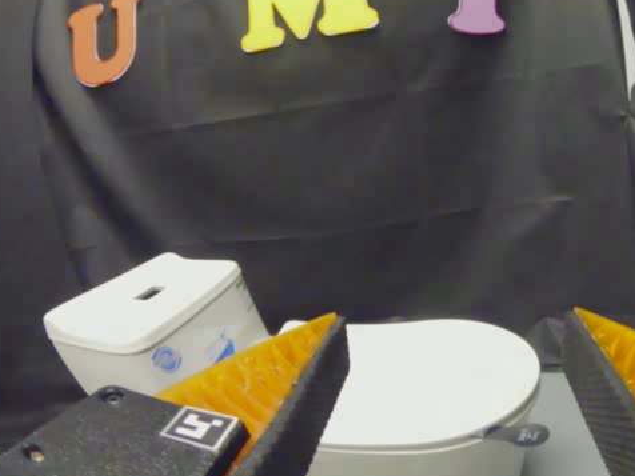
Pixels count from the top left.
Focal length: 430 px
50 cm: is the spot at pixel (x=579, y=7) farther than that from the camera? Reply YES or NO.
YES.
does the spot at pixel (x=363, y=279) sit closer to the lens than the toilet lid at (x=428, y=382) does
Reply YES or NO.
NO.
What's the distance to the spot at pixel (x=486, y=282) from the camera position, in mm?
Estimated at 1251 mm.
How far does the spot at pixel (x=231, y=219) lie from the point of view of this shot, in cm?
137.3 cm or so.
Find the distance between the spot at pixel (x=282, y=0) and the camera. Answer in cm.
105.8 cm.
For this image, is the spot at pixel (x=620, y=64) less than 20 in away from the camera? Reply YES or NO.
NO.
